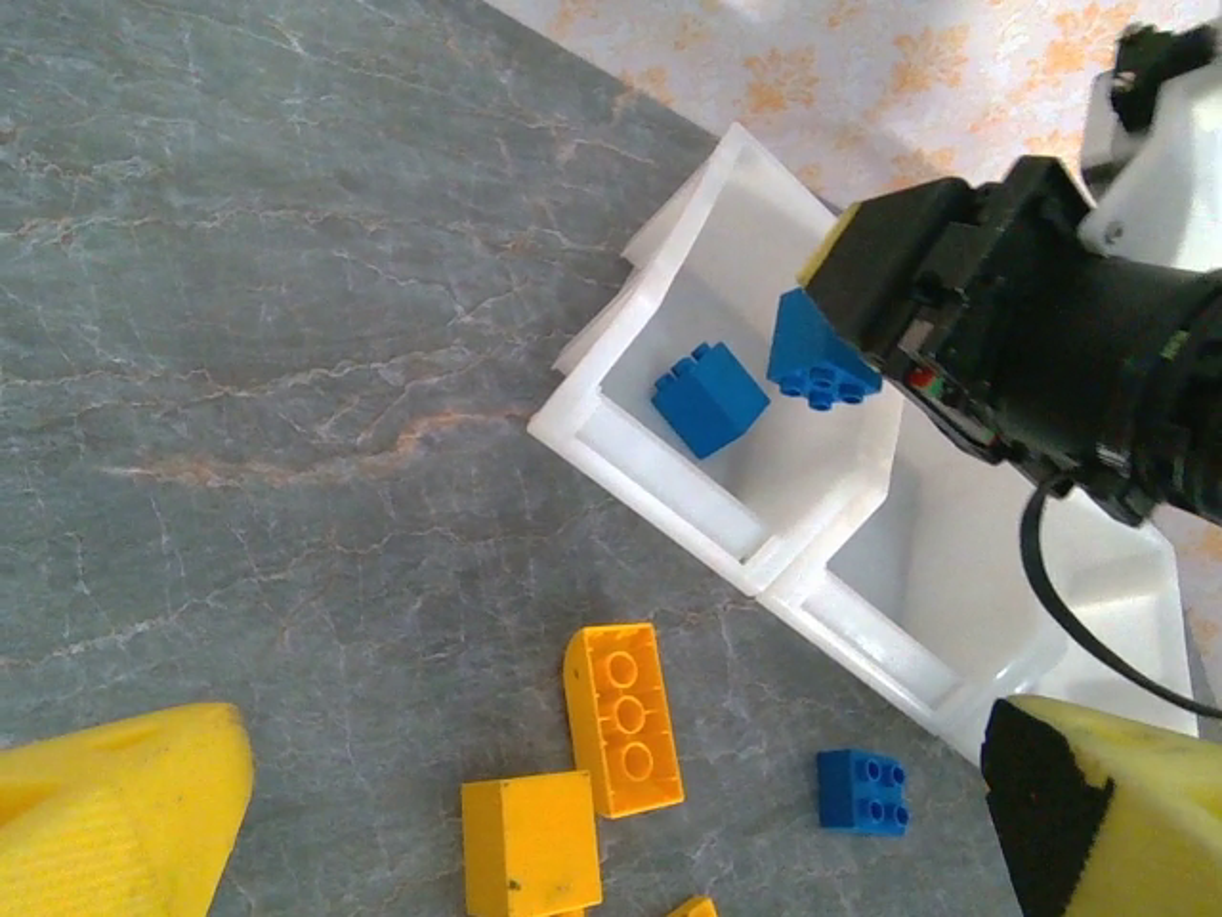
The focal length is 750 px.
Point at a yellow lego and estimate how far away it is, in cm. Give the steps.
Position in the image: (613, 667)
Opposite edges: (603, 626), (636, 812)
Size in pixels = sqrt((636 - 603)^2 + (812 - 626)^2) = 189 px
Actual size ≈ 6.5 cm
Depth = focal length * actual size / size in pixels = 750 * 6.5 / 189 = 25.8 cm
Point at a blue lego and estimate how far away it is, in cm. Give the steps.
Position in the image: (711, 400)
Opposite edges: (678, 361), (740, 437)
Size in pixels = sqrt((740 - 678)^2 + (437 - 361)^2) = 98 px
Actual size ≈ 4.6 cm
Depth = focal length * actual size / size in pixels = 750 * 4.6 / 98 = 35.2 cm
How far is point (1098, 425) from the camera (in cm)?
18.7
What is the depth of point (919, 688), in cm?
33.7
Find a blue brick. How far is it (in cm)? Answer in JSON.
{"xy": [816, 367], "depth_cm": 28.1}
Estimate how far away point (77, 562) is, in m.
0.21
